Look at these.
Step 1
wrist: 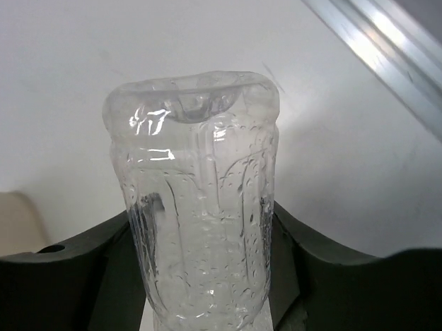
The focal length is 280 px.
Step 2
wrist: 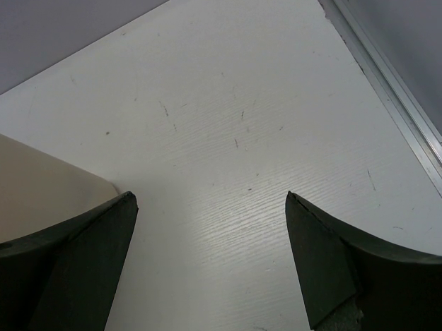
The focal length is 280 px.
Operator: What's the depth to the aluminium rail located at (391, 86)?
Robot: about 34.9 centimetres
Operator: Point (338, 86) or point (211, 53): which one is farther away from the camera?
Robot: point (211, 53)
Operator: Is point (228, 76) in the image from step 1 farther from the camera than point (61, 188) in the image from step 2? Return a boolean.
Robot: false
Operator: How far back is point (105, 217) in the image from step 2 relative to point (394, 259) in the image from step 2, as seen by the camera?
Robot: about 4.9 centimetres
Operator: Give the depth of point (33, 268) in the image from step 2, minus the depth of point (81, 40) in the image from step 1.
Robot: -24.4 centimetres
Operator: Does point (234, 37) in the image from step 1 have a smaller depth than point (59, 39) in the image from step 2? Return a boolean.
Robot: true
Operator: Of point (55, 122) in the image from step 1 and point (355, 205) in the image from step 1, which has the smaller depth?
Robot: point (355, 205) in the image from step 1
